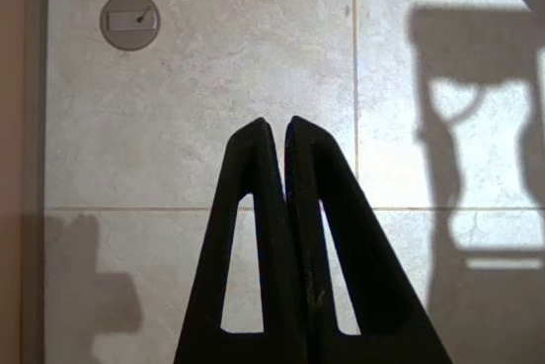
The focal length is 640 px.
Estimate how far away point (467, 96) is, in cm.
62.5
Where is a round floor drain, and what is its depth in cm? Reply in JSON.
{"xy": [130, 15], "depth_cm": 63.0}
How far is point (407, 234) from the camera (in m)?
0.617
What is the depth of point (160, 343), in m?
0.618
